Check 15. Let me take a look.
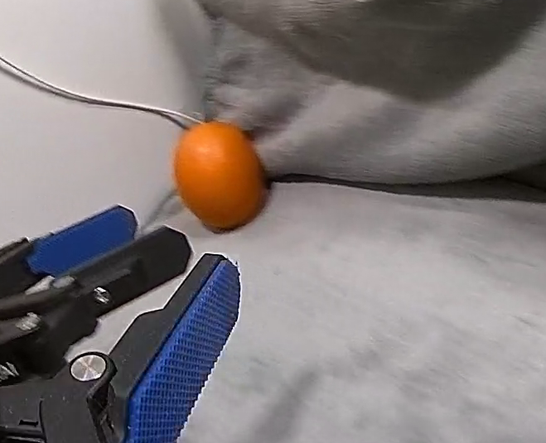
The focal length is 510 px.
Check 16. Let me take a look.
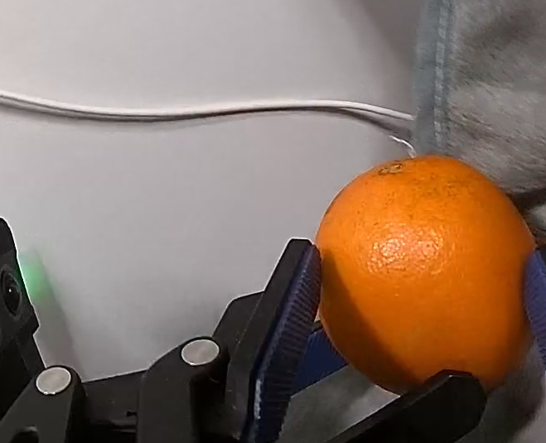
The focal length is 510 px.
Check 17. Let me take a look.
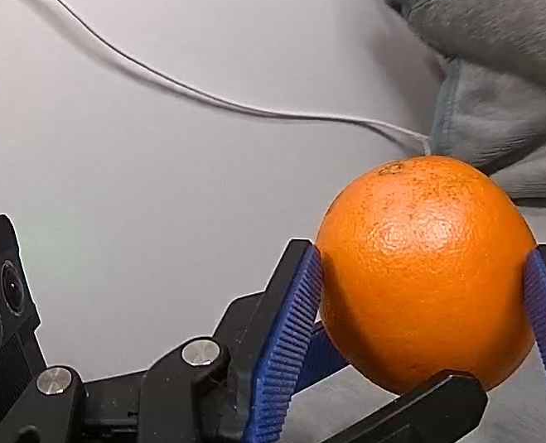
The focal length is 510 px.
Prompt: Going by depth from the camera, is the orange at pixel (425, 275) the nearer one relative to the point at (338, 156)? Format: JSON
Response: {"result": true}

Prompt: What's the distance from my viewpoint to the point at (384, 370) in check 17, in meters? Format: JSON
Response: {"result_m": 0.126}

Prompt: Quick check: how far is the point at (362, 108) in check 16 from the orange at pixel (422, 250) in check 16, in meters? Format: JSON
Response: {"result_m": 0.105}

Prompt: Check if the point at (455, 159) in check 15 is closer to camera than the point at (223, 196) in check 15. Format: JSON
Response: {"result": true}

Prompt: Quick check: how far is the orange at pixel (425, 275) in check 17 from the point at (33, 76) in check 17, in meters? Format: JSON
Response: {"result_m": 0.262}

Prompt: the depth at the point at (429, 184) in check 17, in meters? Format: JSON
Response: {"result_m": 0.124}

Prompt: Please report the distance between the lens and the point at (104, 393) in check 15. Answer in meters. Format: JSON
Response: {"result_m": 0.082}

